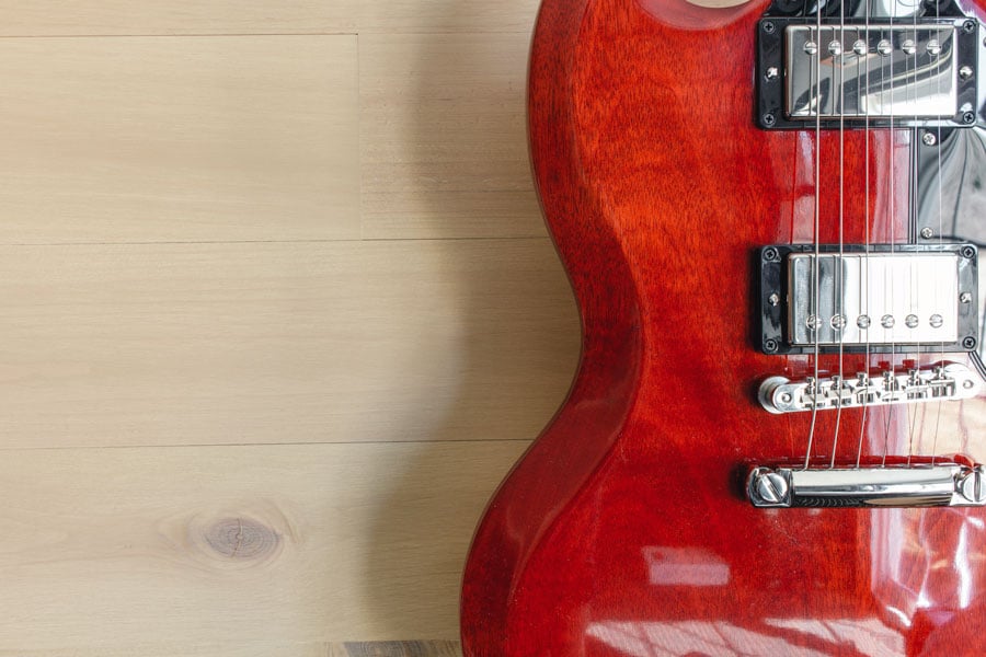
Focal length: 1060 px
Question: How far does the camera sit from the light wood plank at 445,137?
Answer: Roughly 51.0 centimetres from the viewpoint.

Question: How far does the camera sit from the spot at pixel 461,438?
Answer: Roughly 51.6 centimetres from the viewpoint.

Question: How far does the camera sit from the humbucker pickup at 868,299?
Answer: Roughly 41.7 centimetres from the viewpoint.

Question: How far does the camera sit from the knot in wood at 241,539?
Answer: Roughly 51.2 centimetres from the viewpoint.

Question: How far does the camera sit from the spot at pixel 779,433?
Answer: Roughly 42.0 centimetres from the viewpoint.

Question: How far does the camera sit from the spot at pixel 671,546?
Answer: Roughly 42.0 centimetres from the viewpoint.

